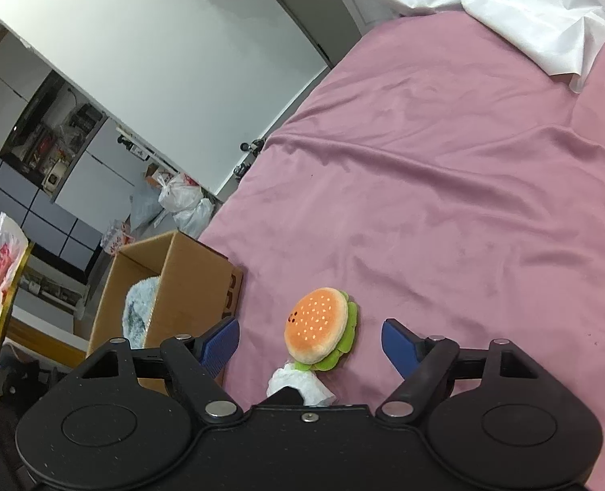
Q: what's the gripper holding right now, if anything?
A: nothing, it's empty
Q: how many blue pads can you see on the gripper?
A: there are two blue pads.
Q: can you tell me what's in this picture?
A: a black gripper with blue pads is over a pink sheet with a toy burger and something white and crumpled on it, with an open cardboard box off to the left.
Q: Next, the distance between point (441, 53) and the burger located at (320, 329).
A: 333mm
